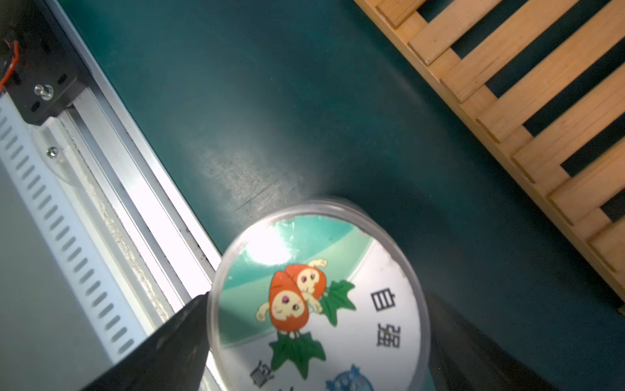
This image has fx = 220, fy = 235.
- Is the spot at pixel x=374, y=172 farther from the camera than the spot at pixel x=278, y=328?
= yes
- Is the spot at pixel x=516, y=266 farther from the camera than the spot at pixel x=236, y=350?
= yes
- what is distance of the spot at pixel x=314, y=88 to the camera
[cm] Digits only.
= 17.2
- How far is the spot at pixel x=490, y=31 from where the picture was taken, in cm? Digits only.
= 15.3
